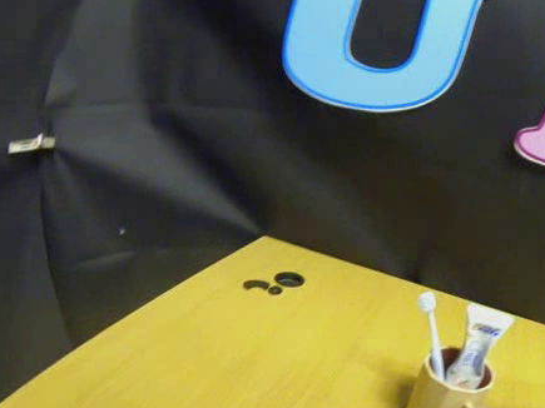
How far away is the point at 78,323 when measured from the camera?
0.795 m

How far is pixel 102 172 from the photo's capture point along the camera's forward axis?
78.6cm

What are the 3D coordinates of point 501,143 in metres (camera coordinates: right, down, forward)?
(0.329, -0.120, 0.531)

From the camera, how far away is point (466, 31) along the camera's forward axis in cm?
49.8

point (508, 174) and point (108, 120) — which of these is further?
point (108, 120)

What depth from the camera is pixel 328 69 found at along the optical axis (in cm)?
61.9

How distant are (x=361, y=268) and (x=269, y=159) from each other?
29.8 centimetres

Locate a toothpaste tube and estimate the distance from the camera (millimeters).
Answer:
(477, 343), 305 millimeters

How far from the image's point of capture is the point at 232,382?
0.432m

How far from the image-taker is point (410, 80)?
564 millimetres

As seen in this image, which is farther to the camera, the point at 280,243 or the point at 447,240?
the point at 280,243

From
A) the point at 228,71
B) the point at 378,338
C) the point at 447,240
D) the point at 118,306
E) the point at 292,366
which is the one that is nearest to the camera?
the point at 292,366

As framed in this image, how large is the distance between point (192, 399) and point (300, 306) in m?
0.265

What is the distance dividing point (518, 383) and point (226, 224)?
2.108 feet

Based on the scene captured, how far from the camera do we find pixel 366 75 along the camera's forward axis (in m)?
0.594

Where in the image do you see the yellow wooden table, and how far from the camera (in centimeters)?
(178,401), 39.6 centimeters

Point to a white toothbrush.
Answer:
(429, 308)

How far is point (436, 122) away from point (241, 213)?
43.4 cm

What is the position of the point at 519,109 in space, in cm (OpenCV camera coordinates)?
(33.8, -17.9, 50.0)

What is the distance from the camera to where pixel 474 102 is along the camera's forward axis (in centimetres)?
53.2
